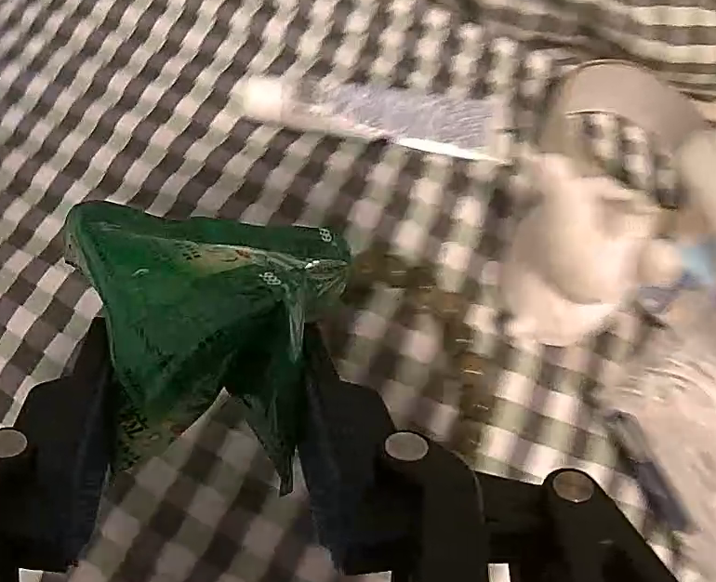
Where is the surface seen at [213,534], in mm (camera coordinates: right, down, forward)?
(-37, 72, 152)

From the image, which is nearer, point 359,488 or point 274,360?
point 359,488

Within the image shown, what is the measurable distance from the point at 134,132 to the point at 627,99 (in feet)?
0.762

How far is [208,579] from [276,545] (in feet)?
0.071

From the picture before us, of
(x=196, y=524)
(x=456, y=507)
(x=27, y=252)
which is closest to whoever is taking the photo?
(x=456, y=507)

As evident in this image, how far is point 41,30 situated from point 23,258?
139 mm

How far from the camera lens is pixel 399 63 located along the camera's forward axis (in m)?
0.245

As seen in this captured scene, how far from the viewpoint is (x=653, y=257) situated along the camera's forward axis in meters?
0.162

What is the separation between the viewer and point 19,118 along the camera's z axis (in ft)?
0.701

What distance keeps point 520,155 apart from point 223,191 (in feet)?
0.402

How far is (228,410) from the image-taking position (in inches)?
6.69

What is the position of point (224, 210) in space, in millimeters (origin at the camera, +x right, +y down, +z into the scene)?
(-49, -29, 205)

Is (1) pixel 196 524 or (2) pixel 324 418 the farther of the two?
(1) pixel 196 524

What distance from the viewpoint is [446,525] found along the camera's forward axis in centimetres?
7.1

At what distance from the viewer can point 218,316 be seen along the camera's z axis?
10.4 cm

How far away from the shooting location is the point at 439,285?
200mm

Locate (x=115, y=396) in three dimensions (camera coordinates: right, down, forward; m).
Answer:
(-0.043, 0.021, 0.097)

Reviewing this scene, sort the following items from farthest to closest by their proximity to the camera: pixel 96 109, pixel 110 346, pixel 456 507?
pixel 96 109
pixel 110 346
pixel 456 507

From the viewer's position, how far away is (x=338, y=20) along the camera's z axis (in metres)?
0.253

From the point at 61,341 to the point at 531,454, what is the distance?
159mm

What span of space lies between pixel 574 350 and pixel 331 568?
0.352 ft

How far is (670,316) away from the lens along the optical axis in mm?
203

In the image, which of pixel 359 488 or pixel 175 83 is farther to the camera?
pixel 175 83
